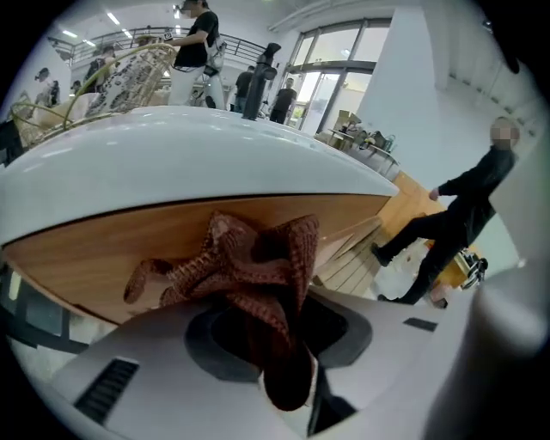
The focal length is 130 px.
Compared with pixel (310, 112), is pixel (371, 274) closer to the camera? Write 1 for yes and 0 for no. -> 1
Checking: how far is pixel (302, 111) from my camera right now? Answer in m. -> around 2.87 metres
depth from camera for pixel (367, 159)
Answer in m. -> around 1.60 metres
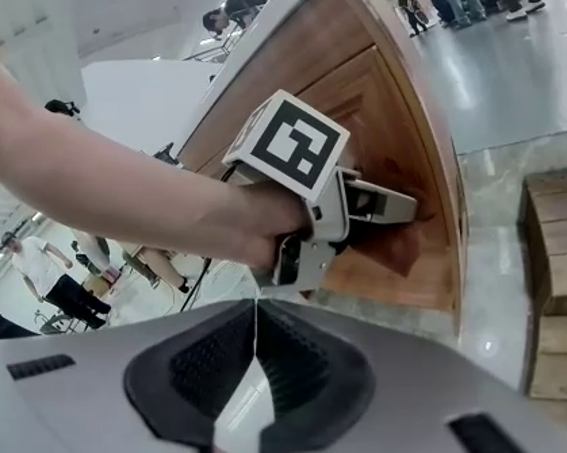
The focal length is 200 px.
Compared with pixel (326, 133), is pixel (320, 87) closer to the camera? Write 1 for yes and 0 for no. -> 0
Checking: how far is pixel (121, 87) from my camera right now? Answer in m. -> around 2.46 metres
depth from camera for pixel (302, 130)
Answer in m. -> around 0.14 metres
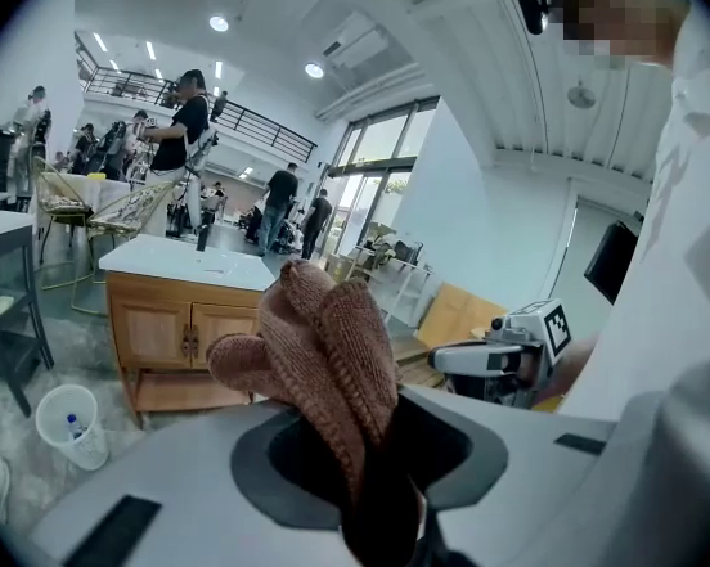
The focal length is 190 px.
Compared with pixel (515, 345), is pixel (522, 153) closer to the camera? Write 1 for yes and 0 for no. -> 0
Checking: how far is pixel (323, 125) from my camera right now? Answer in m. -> around 5.02 metres
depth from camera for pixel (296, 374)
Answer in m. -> around 0.08 metres
